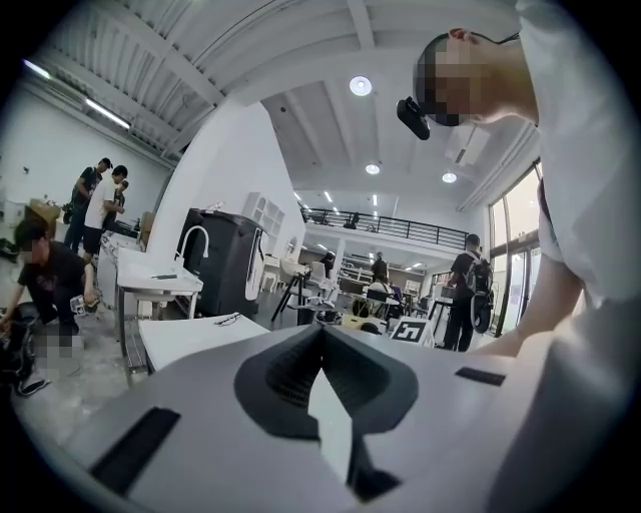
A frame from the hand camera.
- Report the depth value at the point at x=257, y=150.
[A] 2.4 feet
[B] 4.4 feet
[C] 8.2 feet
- [C]
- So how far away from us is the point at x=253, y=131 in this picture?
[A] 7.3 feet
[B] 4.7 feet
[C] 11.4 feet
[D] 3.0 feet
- [A]
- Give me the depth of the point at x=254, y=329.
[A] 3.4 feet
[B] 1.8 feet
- [B]
